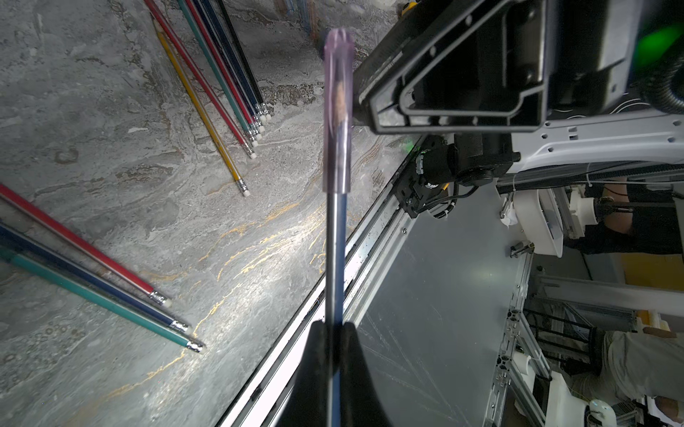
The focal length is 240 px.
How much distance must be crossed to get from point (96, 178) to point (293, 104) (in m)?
0.209

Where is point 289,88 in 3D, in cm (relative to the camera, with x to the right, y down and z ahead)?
(-6.1, -13.9, 31.2)

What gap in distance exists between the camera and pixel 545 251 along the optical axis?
72.8cm

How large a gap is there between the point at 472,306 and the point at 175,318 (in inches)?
21.63

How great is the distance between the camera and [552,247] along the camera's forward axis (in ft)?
2.327

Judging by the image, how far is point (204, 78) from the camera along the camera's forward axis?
25.1 centimetres

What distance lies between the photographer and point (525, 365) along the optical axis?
59.9 centimetres

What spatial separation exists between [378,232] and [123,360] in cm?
31.3

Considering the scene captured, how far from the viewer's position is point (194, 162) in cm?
24.0

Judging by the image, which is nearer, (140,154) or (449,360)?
(140,154)

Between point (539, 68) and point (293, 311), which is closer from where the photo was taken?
point (539, 68)

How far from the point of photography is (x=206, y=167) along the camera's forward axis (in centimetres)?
24.6

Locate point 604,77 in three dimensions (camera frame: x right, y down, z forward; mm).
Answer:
(121, -52, 107)

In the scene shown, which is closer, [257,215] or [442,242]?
[257,215]

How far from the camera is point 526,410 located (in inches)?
24.08

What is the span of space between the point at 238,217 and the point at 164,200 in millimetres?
67

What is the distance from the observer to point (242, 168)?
0.876 ft

